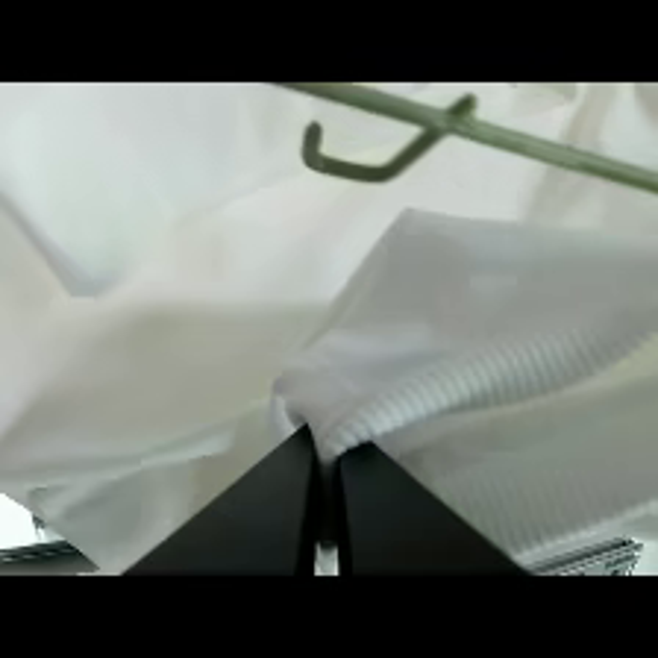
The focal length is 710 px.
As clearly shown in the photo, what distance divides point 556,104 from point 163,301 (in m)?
0.26

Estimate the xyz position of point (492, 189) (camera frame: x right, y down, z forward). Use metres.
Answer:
(0.103, -0.084, 0.393)

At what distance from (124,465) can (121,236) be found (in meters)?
0.09

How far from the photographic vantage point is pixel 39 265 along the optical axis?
254 millimetres

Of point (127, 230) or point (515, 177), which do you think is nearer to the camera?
point (127, 230)

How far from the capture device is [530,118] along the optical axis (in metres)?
0.39

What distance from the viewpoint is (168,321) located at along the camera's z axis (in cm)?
29.8

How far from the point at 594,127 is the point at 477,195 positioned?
10.8cm

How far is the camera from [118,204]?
26.1 cm

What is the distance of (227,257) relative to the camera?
1.004 feet

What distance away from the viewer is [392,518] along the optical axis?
12.8cm

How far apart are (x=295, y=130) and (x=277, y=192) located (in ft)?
0.09

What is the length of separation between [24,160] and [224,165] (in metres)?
0.08

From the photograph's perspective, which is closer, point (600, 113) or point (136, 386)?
point (136, 386)

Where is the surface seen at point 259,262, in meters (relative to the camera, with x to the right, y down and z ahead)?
(-0.021, -0.035, 0.316)

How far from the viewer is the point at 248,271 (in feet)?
1.03

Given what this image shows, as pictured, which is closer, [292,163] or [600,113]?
[292,163]

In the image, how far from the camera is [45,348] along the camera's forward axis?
266 mm

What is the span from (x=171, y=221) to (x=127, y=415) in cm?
8.0

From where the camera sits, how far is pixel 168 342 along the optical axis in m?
0.30

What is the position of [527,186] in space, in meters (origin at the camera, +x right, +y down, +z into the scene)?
(0.128, -0.089, 0.409)
